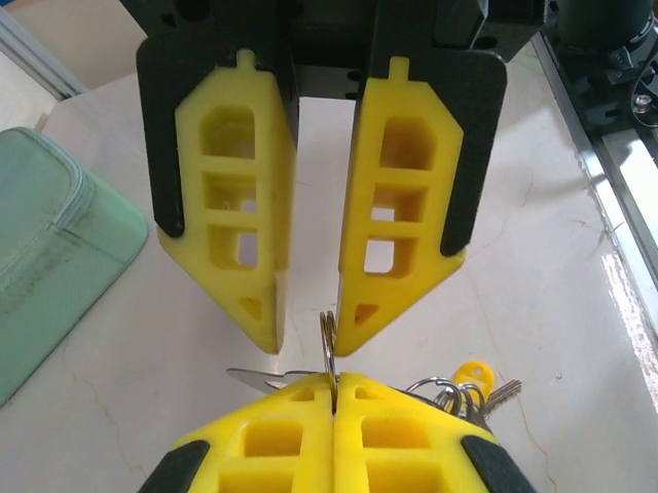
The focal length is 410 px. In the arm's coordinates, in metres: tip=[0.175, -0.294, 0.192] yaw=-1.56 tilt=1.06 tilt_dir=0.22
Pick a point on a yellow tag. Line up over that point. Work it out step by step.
Yellow tag: at (472, 372)
Where the gripper would land: (447, 460)
Gap right in the image ≈ 0.023 m
Gap up in the image ≈ 0.048 m
Image right, in the arm's axes = (cos(yaw), sin(yaw)) = (cos(-1.56), sin(-1.56)) = (0.011, -1.000)
Image up, in the arm's axes = (-sin(yaw), cos(yaw)) = (1.000, 0.011)
Move = gap right × image right + gap up × image up = 0.023 × (0.011, -1.000) + 0.048 × (1.000, 0.011) = (0.048, -0.022) m
New position = tip + move = (0.175, -0.294) + (0.048, -0.022) = (0.223, -0.316) m
Distance to move = √(0.048² + (-0.022)²) = 0.053 m
Lined up already (within 0.02 m)? 0.053 ≥ 0.02, so no
